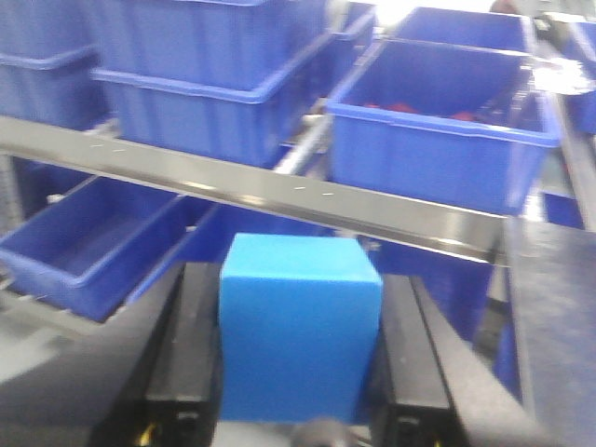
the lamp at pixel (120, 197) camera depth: no lamp in this image
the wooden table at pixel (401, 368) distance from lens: not in frame
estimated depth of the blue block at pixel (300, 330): 9.9 cm
